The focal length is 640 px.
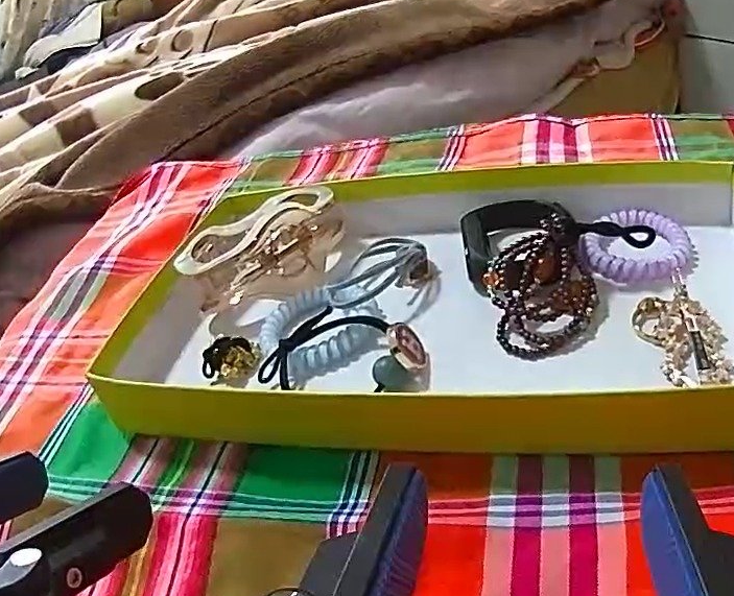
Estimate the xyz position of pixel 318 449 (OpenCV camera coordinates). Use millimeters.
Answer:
(-19, 56, 239)

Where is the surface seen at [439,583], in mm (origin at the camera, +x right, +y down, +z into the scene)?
(19, 86, 180)

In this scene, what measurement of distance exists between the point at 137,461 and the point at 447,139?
286 mm

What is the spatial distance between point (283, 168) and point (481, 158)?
146mm

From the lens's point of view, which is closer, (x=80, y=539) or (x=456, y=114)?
(x=80, y=539)

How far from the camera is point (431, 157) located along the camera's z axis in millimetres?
406

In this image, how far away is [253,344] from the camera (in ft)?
0.969

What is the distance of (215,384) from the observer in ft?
0.928

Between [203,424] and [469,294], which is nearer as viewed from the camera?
[203,424]

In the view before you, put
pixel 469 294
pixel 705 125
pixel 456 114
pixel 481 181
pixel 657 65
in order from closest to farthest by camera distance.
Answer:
pixel 469 294
pixel 481 181
pixel 705 125
pixel 456 114
pixel 657 65

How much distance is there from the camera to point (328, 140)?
636 mm

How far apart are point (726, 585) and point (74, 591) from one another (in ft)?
0.444

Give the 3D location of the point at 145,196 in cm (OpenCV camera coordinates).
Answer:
(-17.6, -7.8, 48.1)

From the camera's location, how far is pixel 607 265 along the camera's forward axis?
0.267 meters

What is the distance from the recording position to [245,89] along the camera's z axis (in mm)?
650

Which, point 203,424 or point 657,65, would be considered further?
point 657,65

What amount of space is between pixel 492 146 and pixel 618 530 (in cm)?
27.6

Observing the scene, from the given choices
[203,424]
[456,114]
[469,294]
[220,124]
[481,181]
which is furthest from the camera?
[456,114]

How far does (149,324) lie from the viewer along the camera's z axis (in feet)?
0.993

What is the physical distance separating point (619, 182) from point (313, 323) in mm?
160

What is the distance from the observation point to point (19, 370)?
0.343m

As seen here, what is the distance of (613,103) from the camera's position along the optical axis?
2.728 ft

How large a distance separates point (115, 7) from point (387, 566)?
2.623 m
